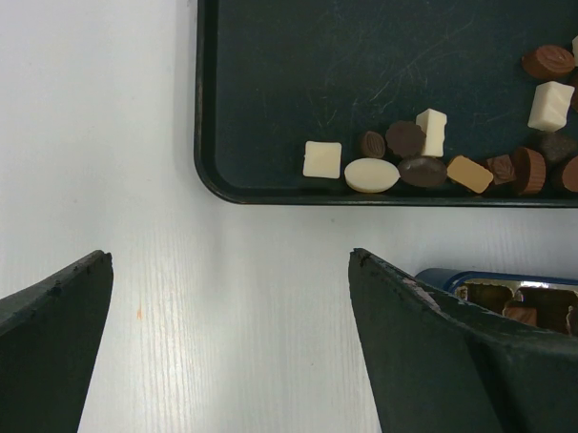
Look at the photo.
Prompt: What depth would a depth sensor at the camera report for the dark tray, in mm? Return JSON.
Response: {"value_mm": 339}

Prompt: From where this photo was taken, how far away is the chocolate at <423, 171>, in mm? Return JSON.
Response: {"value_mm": 308}

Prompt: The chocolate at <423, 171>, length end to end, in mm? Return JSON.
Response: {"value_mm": 35}

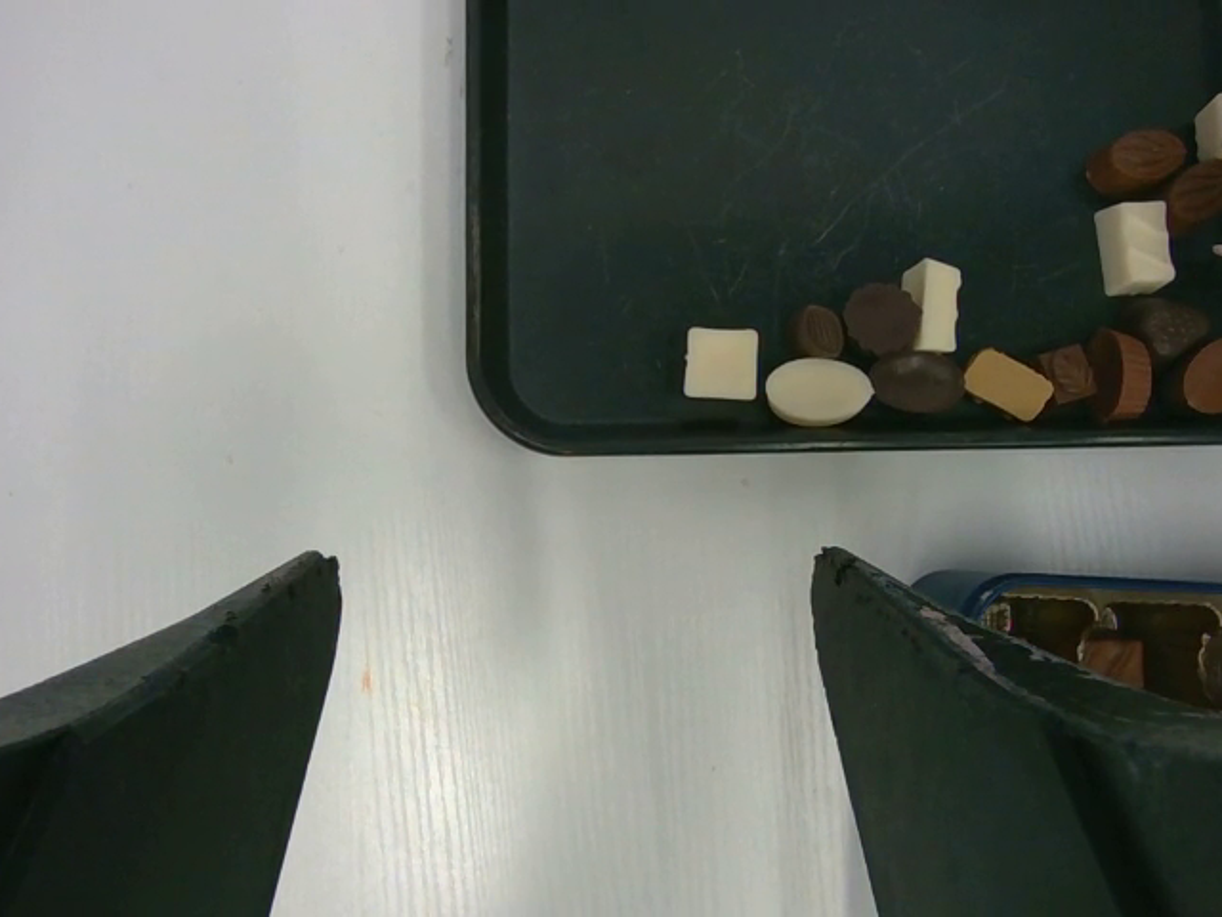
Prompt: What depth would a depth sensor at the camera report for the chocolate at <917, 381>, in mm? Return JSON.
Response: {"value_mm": 315}

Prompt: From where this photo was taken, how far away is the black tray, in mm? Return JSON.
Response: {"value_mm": 344}

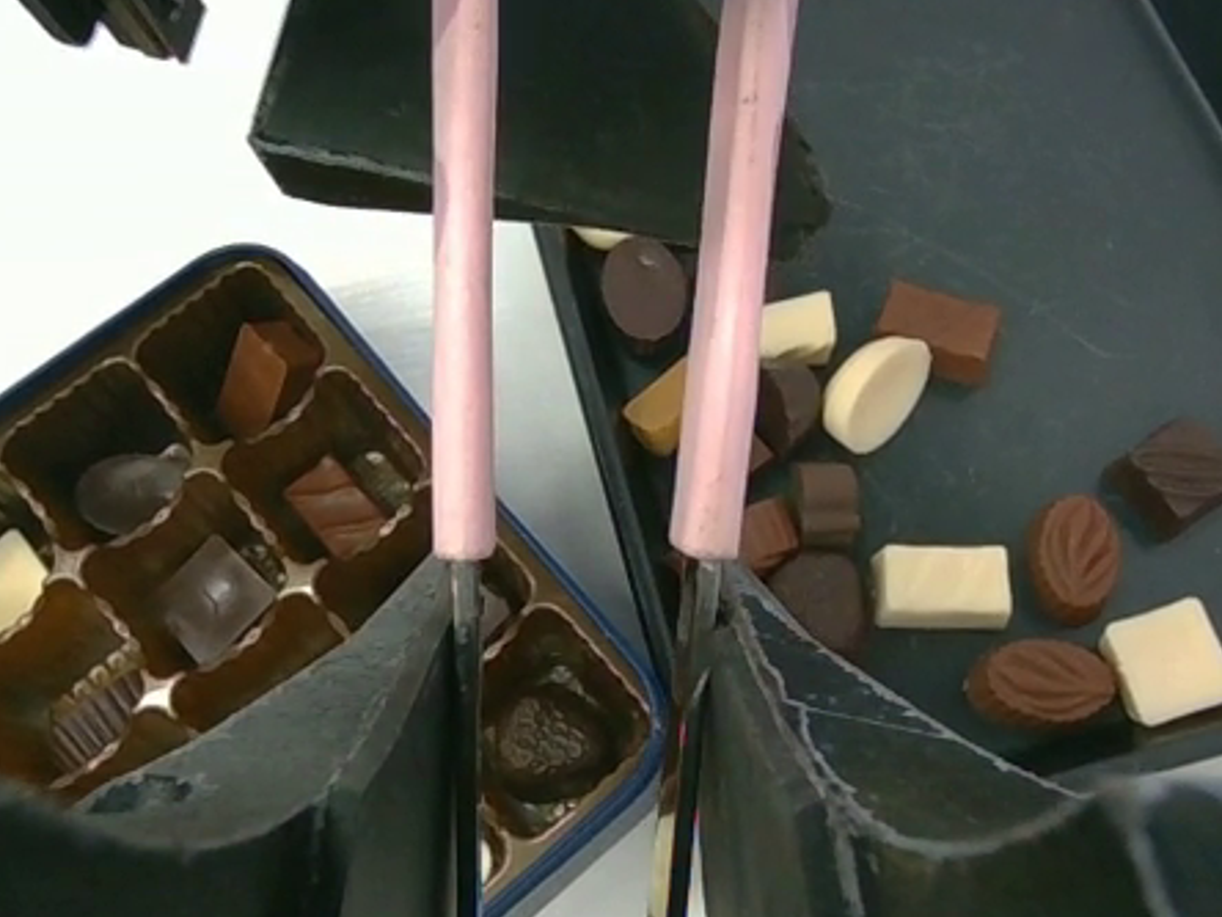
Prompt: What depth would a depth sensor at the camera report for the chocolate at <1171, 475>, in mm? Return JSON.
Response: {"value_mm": 325}

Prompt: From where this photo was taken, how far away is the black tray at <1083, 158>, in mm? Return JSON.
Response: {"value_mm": 386}

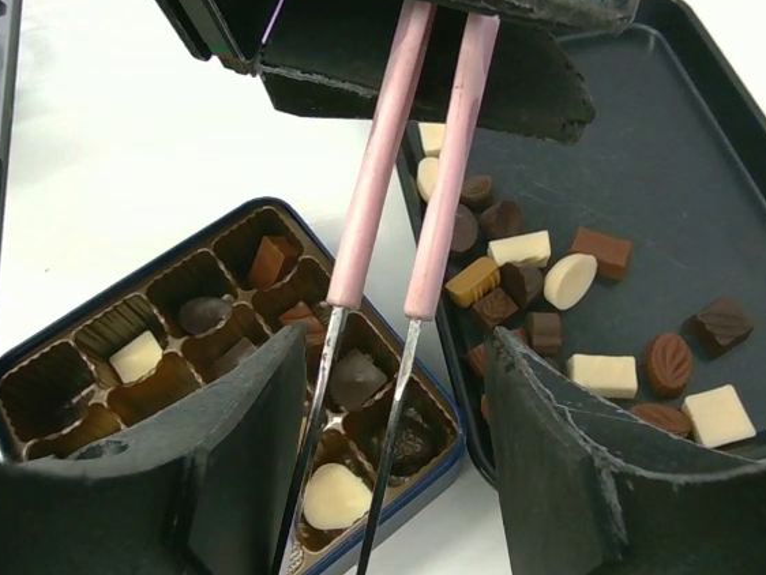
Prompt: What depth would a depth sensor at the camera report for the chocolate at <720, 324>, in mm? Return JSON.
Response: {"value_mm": 323}

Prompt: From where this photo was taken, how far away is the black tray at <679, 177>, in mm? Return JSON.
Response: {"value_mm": 390}

